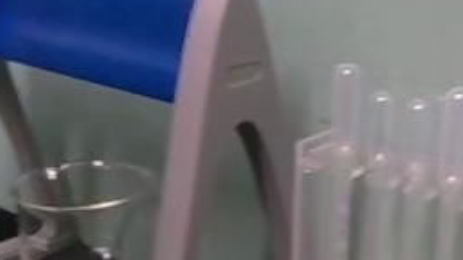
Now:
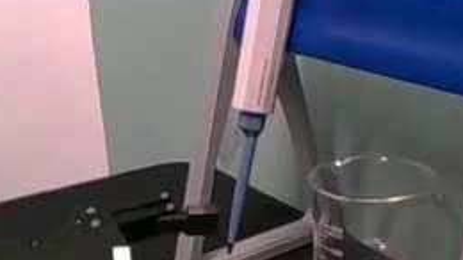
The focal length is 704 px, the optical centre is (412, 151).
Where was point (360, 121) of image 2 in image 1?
[88, 126]
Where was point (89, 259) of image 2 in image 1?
out of view
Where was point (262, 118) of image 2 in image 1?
out of view
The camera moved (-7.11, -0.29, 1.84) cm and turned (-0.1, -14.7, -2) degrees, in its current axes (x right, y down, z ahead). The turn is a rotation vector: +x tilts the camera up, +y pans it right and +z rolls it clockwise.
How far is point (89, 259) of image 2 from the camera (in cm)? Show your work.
In image 1: out of view, so can't triangulate
Depth by eye ≈ 35.3 cm
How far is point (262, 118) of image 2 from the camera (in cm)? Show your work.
In image 1: out of view, so can't triangulate
Depth by eye ≈ 50.1 cm
